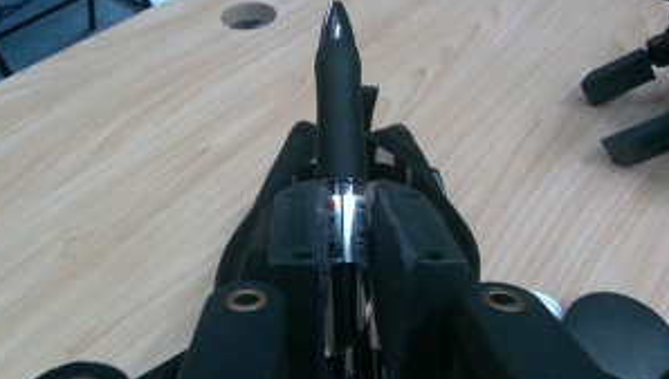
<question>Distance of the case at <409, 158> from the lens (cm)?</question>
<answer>around 21.8 cm</answer>
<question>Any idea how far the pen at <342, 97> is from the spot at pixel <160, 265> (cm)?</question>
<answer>around 17.3 cm</answer>
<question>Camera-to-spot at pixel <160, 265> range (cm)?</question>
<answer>around 25.8 cm</answer>
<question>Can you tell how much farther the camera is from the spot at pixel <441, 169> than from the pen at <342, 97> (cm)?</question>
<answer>around 17.8 cm</answer>
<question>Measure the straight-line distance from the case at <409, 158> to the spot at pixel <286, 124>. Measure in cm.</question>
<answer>around 14.1 cm</answer>
